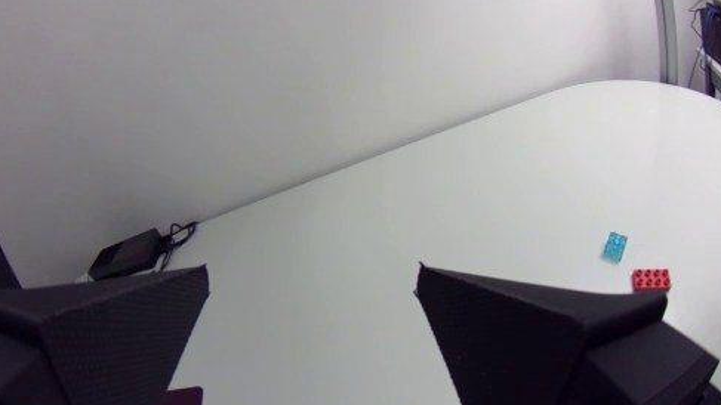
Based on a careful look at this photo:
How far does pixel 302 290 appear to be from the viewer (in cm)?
54.3

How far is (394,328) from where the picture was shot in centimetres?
43.2

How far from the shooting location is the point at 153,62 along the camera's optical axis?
614 millimetres

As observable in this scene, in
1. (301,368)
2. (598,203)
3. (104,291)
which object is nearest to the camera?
(104,291)

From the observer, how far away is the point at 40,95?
1.807ft

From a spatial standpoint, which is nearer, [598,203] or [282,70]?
[598,203]

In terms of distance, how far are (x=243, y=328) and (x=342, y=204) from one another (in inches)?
13.13

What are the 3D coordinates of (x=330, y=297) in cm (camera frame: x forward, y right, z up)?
(51.1, -4.4, -14.9)

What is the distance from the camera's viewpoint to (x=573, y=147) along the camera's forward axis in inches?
24.12

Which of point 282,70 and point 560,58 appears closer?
point 282,70

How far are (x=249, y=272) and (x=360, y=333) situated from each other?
0.284 m

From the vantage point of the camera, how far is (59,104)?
0.584m

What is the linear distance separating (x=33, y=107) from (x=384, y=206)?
96.6cm

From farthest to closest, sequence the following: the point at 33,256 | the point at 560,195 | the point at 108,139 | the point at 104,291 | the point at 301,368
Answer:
1. the point at 33,256
2. the point at 108,139
3. the point at 560,195
4. the point at 301,368
5. the point at 104,291

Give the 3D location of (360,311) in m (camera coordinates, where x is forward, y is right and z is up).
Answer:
(0.474, 0.003, -0.158)

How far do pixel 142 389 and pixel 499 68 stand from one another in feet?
3.110

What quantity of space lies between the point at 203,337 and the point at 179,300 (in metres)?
0.514

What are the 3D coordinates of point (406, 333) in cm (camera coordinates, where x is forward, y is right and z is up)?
(42.0, 6.4, -17.2)

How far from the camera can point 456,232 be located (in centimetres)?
54.3

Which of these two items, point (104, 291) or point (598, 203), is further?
point (598, 203)

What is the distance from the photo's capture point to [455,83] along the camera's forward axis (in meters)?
0.802

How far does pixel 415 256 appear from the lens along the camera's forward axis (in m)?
0.532

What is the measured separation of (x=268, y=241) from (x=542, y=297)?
67.1cm
